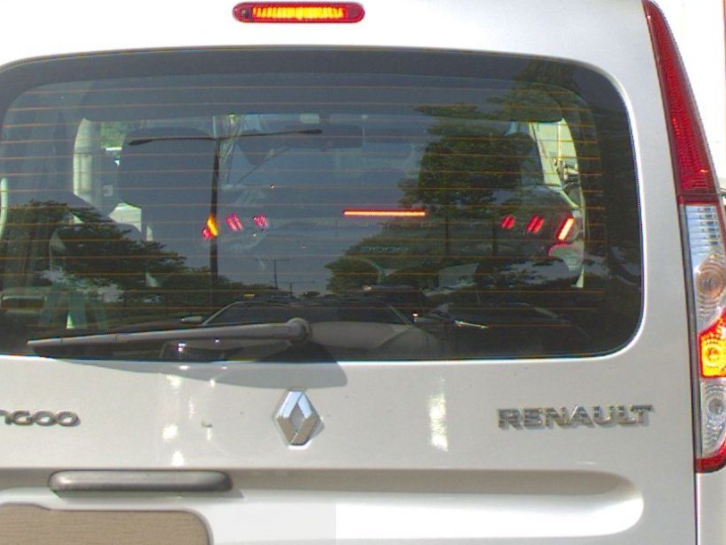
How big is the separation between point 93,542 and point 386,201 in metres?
0.82

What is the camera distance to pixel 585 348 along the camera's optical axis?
213 inches

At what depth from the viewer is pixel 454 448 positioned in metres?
5.34

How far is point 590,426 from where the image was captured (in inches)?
211

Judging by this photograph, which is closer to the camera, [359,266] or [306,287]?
[359,266]

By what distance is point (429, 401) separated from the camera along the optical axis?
533 centimetres

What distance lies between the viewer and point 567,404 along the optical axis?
5.35 meters

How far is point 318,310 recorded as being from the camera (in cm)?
538

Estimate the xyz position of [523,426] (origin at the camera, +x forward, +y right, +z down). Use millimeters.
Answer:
(5346, 279, 266)

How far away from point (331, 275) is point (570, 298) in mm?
542

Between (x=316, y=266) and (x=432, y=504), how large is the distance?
1.50 ft

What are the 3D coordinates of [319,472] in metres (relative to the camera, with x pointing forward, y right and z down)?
(5.36, -0.08, 0.35)

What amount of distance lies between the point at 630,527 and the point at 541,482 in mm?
194

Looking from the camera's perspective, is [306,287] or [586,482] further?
[306,287]

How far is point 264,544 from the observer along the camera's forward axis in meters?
5.35

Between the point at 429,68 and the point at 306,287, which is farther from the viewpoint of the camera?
the point at 306,287

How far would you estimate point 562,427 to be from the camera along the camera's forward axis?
537 centimetres

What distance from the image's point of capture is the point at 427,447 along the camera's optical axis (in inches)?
210

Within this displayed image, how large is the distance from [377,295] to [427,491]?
0.58 m

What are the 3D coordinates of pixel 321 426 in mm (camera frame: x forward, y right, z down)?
(5290, -71, 263)

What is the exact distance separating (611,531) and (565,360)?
311mm
